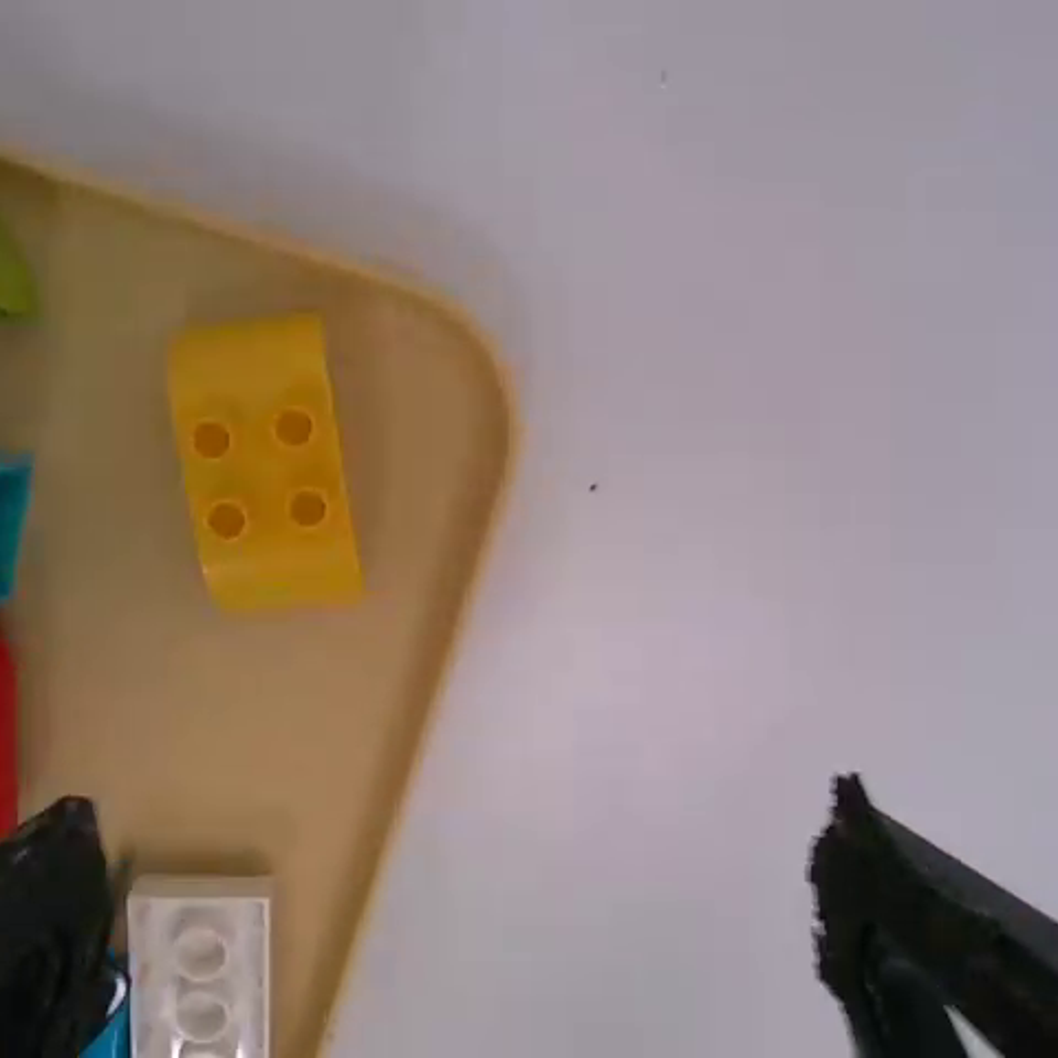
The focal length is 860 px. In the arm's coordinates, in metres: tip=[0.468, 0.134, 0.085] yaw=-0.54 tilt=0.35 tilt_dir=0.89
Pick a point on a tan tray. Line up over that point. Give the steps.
Tan tray: pixel (239, 743)
Where the gripper would land: (430, 636)
Offset right in the picture ~ -0.046 m
Offset up in the picture ~ -0.025 m
Picture right, in the arm's axes = (cos(yaw), sin(yaw)) = (cos(-0.54), sin(-0.54)) = (0.858, -0.514)
Picture up, in the arm's axes = (-sin(yaw), cos(yaw)) = (0.514, 0.858)
Move = offset right * picture right + offset up * picture up = -0.046 * (0.858, -0.514) + (-0.025) * (0.514, 0.858) = (-0.052, 0.002) m
New position = tip + move = (0.468, 0.134) + (-0.052, 0.002) = (0.416, 0.136) m
Length of the move = sqrt((-0.052)**2 + 0.002**2) = 0.052 m
Lined up already (within 0.02 m)? 0.052 >= 0.02, so no
